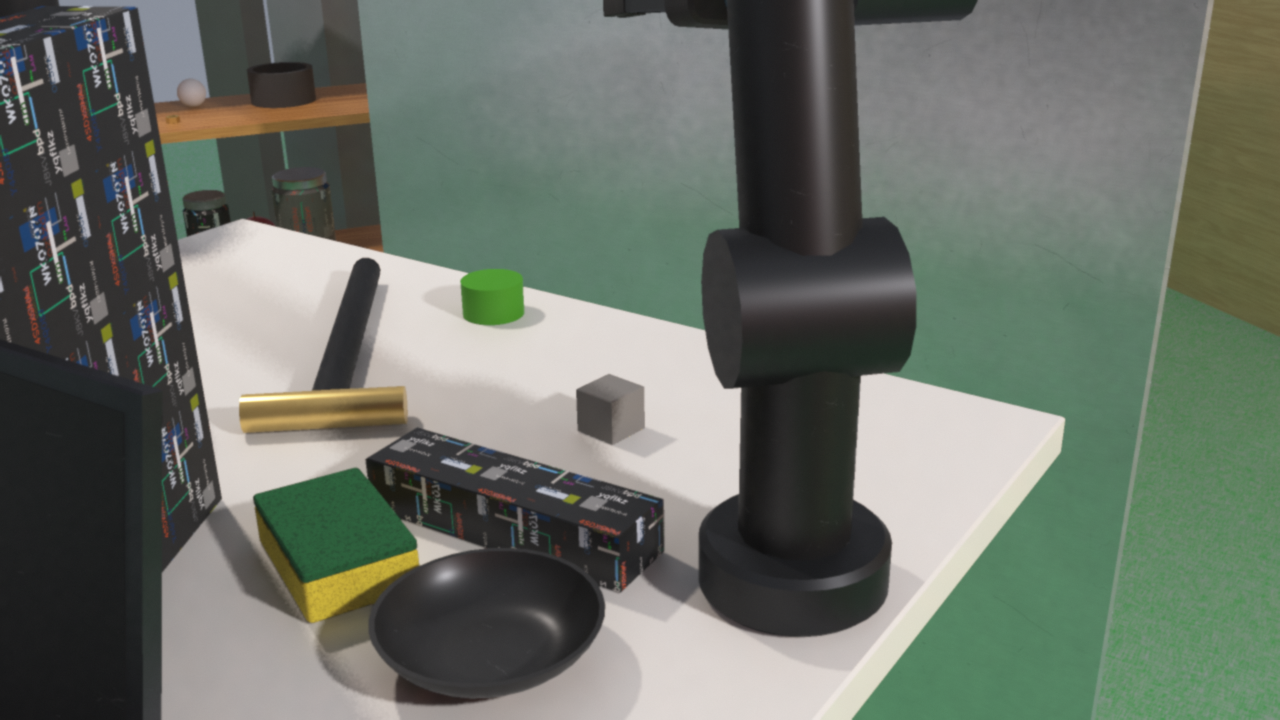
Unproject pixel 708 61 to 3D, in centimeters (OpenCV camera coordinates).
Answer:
(6.3, -27.7, 117.3)

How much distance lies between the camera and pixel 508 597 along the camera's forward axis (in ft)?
2.21

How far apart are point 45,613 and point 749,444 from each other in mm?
331

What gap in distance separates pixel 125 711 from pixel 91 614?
0.04 metres

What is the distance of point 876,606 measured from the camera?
0.66m

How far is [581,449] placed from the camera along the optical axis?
84.2 centimetres

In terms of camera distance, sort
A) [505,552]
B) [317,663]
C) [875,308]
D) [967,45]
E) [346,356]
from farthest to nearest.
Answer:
[967,45], [346,356], [505,552], [317,663], [875,308]

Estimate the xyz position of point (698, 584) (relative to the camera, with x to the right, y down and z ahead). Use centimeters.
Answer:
(3.2, 12.3, 69.7)

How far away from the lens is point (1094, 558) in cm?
112.6

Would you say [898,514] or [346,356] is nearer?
[898,514]

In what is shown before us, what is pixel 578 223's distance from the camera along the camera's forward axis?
1330 mm

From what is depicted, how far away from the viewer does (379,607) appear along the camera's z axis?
637 millimetres

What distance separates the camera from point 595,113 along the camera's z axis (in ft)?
4.16

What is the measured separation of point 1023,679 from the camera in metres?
1.21

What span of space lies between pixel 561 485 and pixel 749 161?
230 millimetres

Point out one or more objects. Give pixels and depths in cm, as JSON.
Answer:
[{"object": "sponge", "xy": [334, 542], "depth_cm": 68.2}, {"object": "cube", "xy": [610, 408], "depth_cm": 83.5}]

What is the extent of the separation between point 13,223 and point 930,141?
0.74 metres

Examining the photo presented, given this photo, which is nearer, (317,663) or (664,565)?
(317,663)
